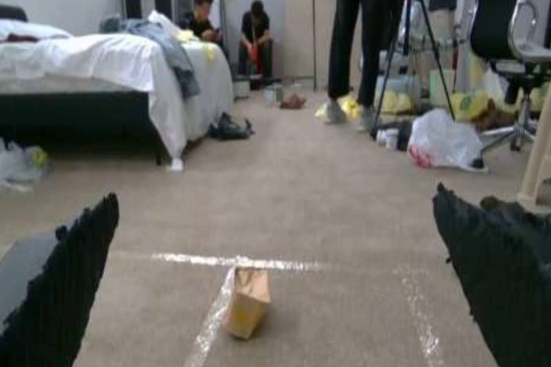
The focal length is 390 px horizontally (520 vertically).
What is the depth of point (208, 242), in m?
1.369
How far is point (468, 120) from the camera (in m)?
3.129
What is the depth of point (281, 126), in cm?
316.8
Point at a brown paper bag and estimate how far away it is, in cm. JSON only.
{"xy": [247, 302], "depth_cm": 91.0}
